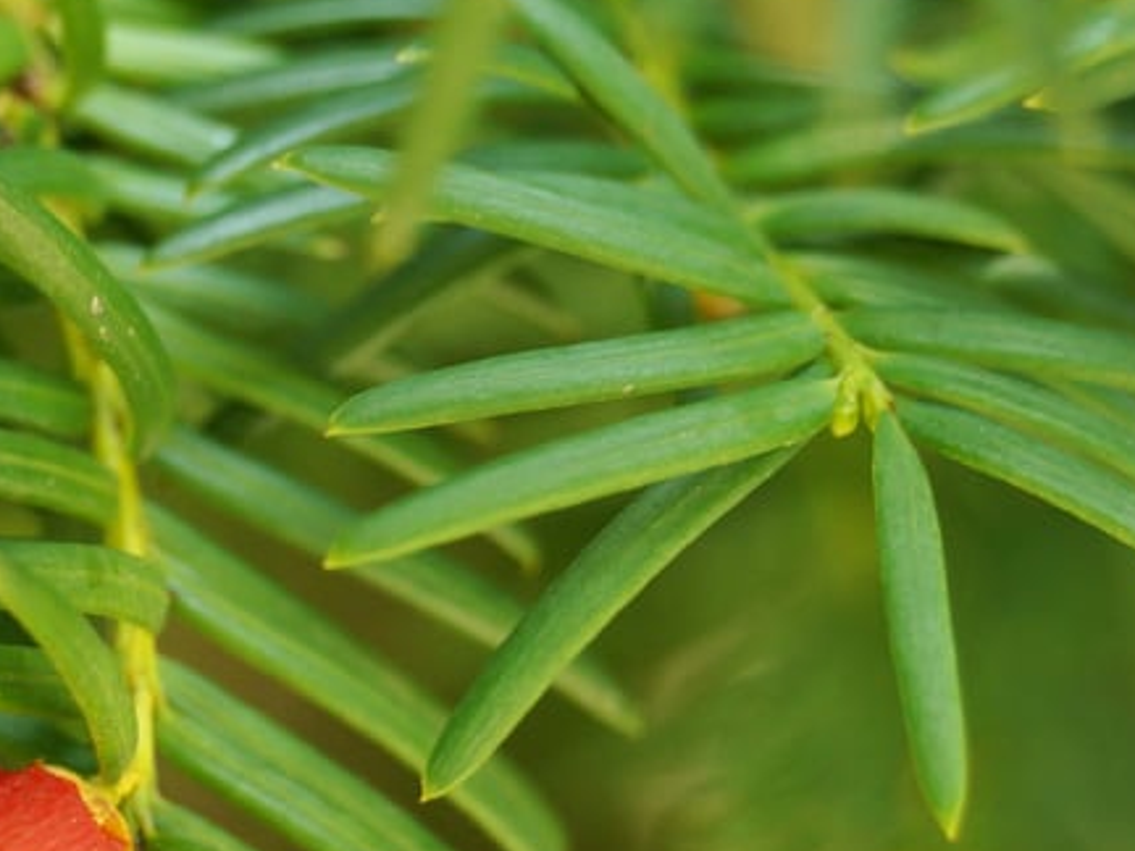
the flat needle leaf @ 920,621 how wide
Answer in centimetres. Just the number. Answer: 0.3
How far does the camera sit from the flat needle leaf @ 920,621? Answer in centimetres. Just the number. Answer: 16.5
